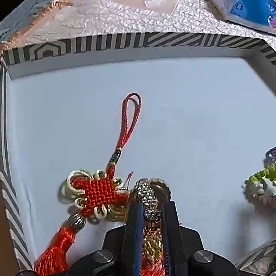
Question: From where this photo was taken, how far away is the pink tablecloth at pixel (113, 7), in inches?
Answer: 13.6 in

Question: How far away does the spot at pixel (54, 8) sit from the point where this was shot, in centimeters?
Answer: 32.4 cm

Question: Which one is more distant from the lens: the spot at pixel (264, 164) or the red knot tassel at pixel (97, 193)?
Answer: the spot at pixel (264, 164)

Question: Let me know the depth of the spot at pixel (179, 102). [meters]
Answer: 0.242 m

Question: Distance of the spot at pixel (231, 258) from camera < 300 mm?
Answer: yes

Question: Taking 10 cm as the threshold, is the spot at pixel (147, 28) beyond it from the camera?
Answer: yes

